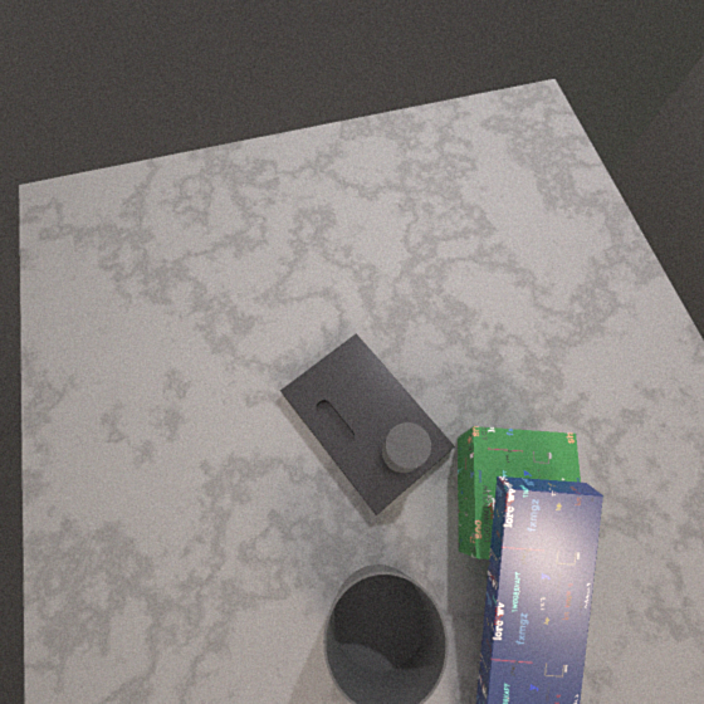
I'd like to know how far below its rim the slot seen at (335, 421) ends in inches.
0.3 inches

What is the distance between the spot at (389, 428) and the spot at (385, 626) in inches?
5.4 inches

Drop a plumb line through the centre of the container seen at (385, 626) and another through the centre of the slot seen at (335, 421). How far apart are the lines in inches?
5.5 inches

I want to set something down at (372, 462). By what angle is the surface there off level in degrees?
0 degrees

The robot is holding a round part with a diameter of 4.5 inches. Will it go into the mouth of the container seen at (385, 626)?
No

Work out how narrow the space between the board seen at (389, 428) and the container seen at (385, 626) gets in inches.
1.3 inches

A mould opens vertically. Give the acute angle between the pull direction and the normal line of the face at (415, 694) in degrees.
88 degrees

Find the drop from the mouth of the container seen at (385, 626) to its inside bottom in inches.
2.3 inches

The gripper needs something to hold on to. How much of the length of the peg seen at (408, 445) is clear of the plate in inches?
1.5 inches

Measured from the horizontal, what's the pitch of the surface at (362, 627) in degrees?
0 degrees

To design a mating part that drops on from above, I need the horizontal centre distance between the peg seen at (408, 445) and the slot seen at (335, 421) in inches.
2.2 inches

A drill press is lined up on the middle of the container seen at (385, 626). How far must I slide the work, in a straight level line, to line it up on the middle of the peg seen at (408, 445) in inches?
4.5 inches

